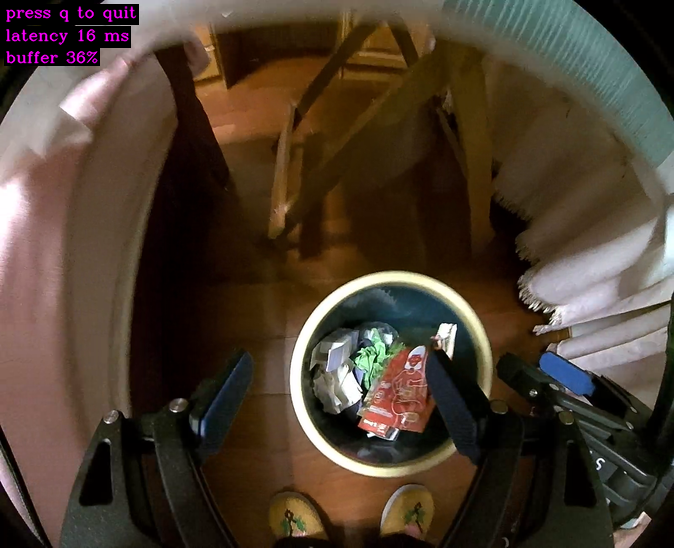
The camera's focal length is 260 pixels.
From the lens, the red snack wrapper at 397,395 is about 31.2 cm away.
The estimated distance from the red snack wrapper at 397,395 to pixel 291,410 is 24.0 cm.
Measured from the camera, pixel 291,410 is 45.7 cm away.
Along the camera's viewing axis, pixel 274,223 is 41.7 cm out.
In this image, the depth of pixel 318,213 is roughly 59.6 cm.
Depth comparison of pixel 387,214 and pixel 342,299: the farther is pixel 387,214.
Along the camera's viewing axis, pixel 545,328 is 47.0 cm out.
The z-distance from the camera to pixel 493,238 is 59.9 cm.
